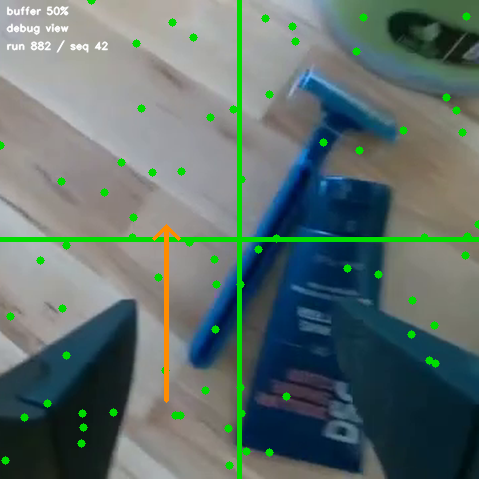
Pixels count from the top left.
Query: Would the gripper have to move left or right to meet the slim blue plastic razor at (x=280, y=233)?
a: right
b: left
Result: a: right
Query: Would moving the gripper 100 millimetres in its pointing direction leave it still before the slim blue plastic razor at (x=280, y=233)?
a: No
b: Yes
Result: a: No
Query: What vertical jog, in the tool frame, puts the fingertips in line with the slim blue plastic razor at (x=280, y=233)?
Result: 2 millimetres up
